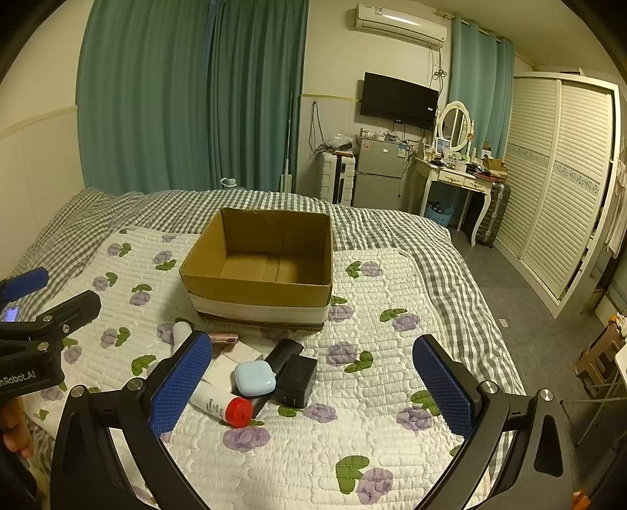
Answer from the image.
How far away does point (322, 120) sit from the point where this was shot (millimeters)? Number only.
1987

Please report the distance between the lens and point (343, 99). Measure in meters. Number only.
1.860

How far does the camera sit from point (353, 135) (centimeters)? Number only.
197.7

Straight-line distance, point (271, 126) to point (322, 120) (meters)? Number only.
0.502

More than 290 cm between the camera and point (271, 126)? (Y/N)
N

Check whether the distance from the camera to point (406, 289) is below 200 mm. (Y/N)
N

